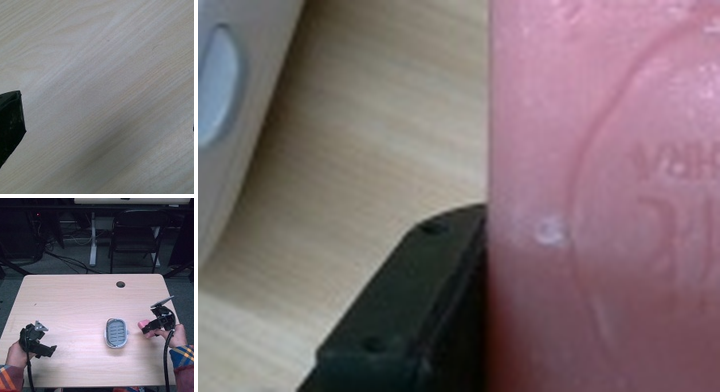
[request] Pixel x=294, y=236 and pixel x=682, y=13: which one is nearer to the camera?
[reply] pixel x=682, y=13
[request] Distance, pixel x=294, y=236 to pixel x=580, y=276 (centimetres)? Just the number.
[reply] 12.6
[request] does pixel x=580, y=276 exceed 4.2 cm in distance from the camera
Return a boolean.
[reply] true
[request] Given 8 cm, is pixel x=223, y=167 nearer the camera than that? Return a boolean.
[reply] false
[request] Estimate the distance from the camera to pixel x=309, y=13. (Unit: centimetres) Just the number.
[reply] 19.2
